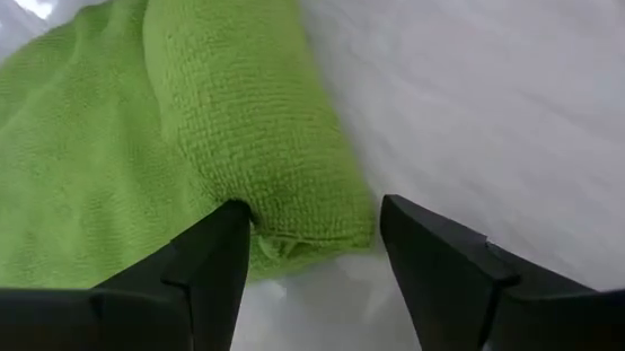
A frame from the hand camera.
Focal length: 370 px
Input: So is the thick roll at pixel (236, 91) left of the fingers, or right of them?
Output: left
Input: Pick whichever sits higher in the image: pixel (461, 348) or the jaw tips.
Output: the jaw tips
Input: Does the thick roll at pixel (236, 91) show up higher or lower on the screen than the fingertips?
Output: higher
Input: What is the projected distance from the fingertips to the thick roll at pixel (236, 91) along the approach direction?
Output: about 1.3 cm
